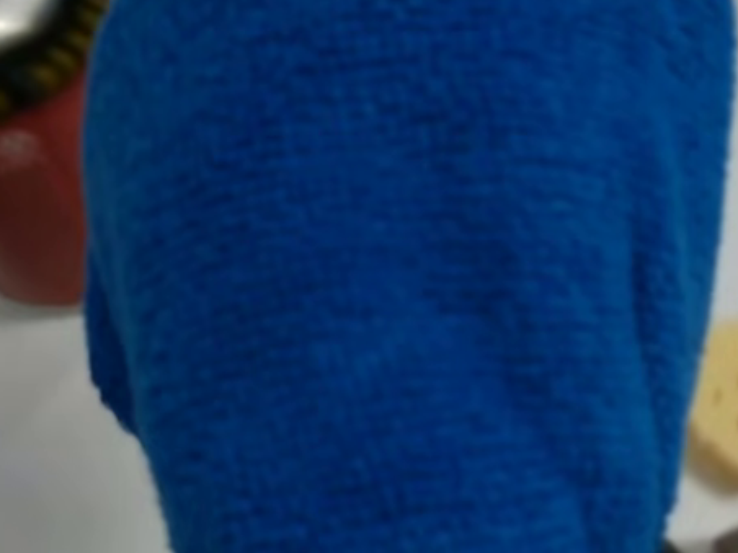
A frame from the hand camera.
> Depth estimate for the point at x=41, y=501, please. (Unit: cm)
28.2
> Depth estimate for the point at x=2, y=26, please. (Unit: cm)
20.9
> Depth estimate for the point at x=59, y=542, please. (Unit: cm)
27.7
